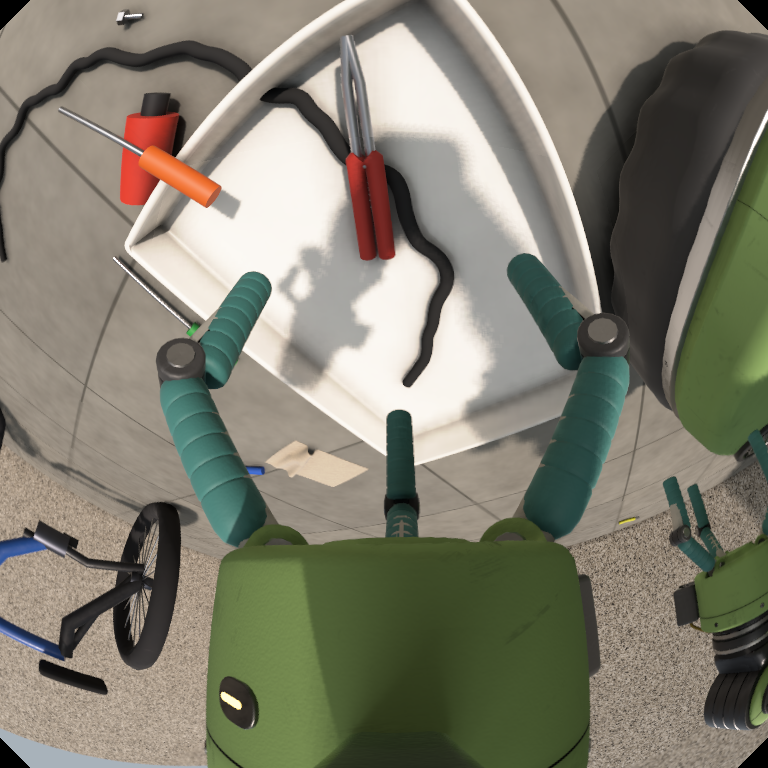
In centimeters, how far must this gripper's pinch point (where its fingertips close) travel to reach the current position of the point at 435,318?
25.0

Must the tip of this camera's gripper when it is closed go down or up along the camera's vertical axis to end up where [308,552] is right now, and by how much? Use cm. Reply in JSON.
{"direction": "down", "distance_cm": 4.4}

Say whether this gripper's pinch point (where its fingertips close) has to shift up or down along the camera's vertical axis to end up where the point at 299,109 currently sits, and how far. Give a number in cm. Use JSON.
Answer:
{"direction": "up", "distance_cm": 21.5}

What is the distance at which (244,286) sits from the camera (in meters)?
0.10

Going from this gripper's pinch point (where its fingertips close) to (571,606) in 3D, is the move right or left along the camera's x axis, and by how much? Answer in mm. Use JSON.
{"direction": "right", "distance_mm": 26}

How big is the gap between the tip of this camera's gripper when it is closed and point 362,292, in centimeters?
24.6

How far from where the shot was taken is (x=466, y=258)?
31.9 centimetres

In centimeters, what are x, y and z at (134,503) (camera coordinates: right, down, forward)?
(-145.9, 69.9, 134.0)

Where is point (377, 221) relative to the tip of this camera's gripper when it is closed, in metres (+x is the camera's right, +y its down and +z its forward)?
(-0.010, -0.130, 0.139)

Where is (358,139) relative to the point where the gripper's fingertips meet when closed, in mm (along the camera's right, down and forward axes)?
(-24, -178, 74)

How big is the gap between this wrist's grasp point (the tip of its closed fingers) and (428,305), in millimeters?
257

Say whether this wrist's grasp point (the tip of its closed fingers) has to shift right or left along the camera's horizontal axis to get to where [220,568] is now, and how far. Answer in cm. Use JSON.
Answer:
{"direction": "left", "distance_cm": 3.4}

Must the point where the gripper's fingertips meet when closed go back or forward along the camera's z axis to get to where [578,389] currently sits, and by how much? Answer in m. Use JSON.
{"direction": "back", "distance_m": 0.067}

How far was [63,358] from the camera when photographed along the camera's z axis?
1.479 ft

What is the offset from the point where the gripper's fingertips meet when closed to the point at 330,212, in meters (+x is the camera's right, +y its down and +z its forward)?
(-0.058, -0.152, 0.154)

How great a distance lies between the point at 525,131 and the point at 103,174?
0.46m

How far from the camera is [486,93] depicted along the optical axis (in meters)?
0.18

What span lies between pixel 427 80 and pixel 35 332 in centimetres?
86.3

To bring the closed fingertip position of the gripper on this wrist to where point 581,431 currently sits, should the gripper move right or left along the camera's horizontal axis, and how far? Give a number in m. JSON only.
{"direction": "right", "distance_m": 0.037}

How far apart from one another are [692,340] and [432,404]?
1.289 ft
